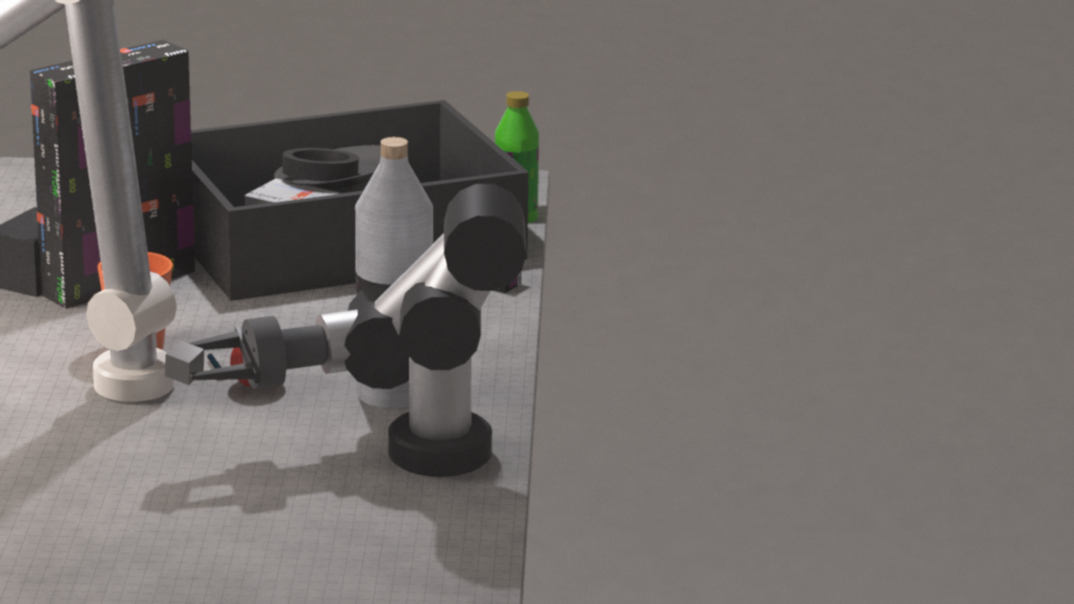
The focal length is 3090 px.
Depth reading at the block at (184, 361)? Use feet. 11.1 feet
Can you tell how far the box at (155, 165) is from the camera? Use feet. 12.6 feet
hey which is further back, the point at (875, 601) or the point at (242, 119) the point at (242, 119)
